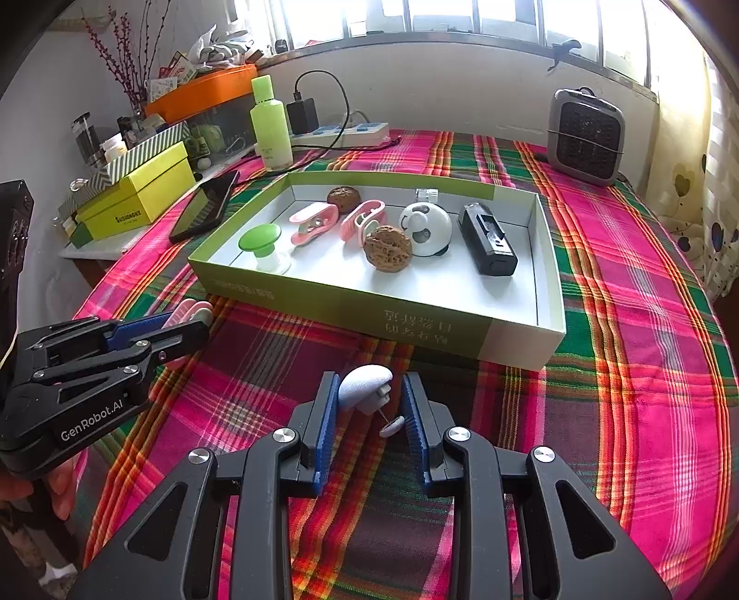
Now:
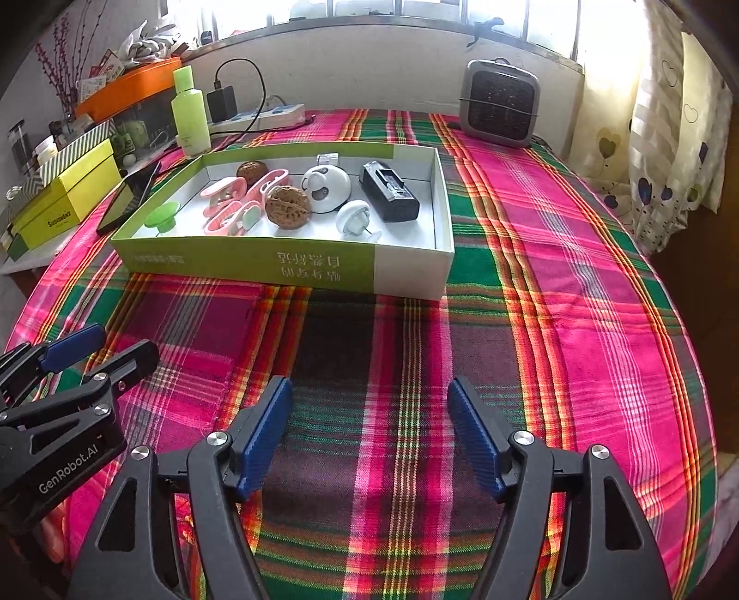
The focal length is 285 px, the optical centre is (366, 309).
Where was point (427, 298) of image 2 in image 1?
[528, 369]
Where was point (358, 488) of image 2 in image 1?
[440, 554]
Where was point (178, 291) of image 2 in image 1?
[263, 325]
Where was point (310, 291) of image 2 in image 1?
[412, 349]
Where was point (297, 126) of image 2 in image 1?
[383, 146]
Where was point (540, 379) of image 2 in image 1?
[615, 457]
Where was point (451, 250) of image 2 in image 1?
[563, 328]
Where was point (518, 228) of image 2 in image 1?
[610, 288]
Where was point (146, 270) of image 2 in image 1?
[227, 295]
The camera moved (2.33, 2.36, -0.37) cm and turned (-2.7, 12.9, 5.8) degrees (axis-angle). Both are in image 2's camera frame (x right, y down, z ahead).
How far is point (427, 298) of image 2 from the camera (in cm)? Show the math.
In image 1: (528, 369)
Lens distortion: too large to triangulate
Depth ~ 15.2 cm
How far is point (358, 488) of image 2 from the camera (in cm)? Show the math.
In image 1: (440, 554)
Lens distortion: too large to triangulate
Depth ~ 9.6 cm
